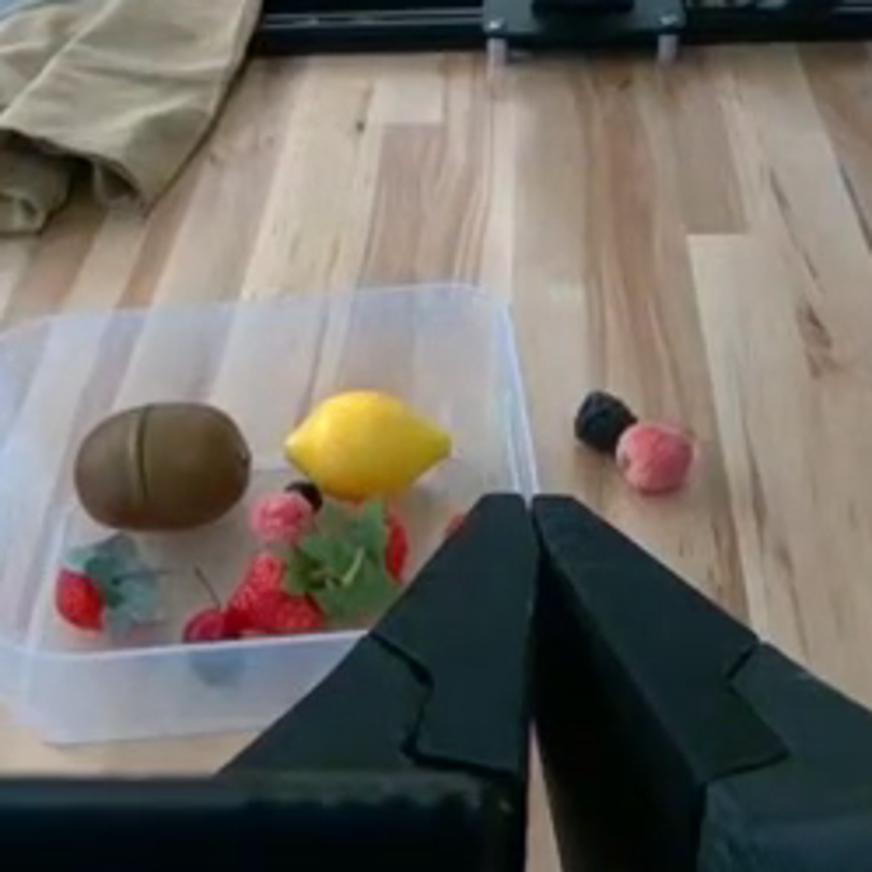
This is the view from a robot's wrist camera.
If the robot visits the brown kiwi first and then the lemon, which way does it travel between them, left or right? right
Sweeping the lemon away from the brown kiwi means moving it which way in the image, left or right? right
